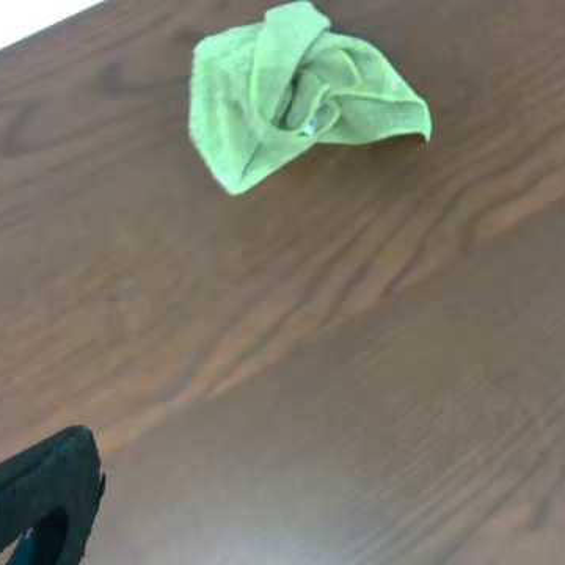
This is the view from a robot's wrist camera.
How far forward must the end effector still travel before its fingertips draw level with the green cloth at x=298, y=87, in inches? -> ~11.9 in.
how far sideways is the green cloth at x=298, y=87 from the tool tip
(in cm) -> Left 2.9 cm.
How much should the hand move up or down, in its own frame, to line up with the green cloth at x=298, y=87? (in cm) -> Up 4.7 cm.
